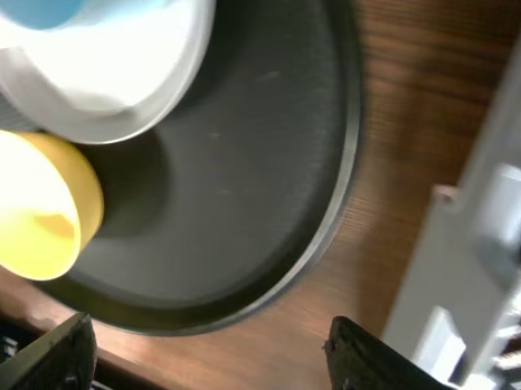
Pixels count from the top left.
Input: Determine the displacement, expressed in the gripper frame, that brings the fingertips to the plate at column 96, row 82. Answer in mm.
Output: left: 82; up: 41; forward: 198
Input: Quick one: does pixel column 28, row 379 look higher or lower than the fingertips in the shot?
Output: Lower
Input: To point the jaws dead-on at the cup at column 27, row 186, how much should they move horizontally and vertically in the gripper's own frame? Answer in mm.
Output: left: 162; down: 50
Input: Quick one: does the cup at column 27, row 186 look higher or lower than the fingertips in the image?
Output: Higher
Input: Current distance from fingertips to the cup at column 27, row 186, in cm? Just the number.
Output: 27.9
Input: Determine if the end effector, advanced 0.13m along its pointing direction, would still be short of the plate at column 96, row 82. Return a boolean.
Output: True
